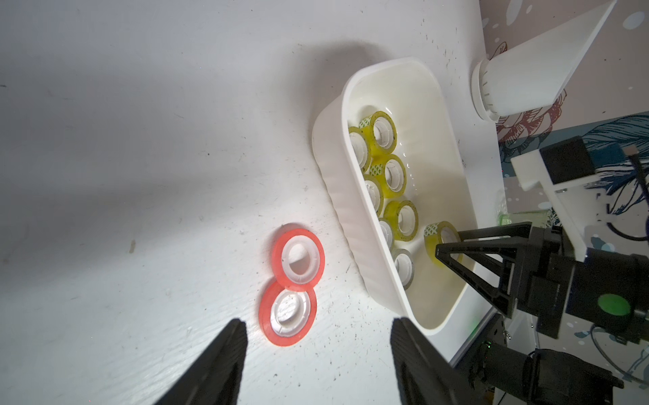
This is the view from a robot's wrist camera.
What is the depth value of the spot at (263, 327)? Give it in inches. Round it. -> Approximately 7 inches
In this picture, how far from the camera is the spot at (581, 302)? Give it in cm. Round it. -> Approximately 18 centimeters
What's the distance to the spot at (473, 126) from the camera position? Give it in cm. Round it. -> Approximately 45 centimeters
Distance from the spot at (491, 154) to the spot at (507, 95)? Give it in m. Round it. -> Approximately 0.12 meters
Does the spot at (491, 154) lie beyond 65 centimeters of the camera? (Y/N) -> N
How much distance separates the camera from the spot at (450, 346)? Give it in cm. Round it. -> Approximately 36 centimeters
